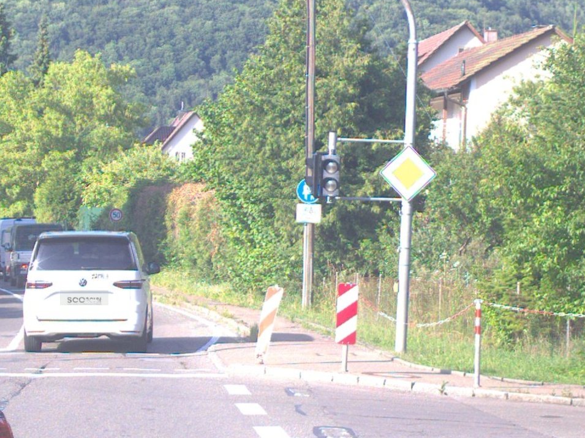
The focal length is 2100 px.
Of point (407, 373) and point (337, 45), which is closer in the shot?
point (407, 373)

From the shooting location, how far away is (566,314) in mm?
29107

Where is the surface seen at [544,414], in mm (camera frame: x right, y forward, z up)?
(2706, 22681, -2091)

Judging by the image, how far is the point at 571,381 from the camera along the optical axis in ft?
88.5

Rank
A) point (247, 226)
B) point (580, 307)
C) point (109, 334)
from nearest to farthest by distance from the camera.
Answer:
point (580, 307) < point (109, 334) < point (247, 226)

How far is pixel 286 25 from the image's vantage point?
54053mm

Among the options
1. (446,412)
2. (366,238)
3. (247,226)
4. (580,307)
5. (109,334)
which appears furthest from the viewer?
(247,226)

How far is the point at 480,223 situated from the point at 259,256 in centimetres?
1318

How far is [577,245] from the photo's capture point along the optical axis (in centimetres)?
2767

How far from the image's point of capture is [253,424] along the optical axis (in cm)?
1925

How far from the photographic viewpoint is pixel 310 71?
52.8 m

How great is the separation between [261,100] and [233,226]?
14995 mm

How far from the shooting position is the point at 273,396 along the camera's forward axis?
2322cm

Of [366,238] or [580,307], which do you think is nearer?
[580,307]

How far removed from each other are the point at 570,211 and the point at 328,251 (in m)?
23.4

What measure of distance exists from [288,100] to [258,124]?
184cm

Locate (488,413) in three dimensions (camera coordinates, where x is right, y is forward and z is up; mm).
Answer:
(2079, 22388, -2053)

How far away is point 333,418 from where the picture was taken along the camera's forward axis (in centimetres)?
2012

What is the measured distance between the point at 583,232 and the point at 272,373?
446 cm

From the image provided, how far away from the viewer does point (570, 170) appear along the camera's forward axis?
27.8m

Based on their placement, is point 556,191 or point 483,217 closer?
point 556,191

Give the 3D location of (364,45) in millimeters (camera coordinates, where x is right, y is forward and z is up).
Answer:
(1801, 53099, 4335)

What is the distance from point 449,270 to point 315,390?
19.7 metres
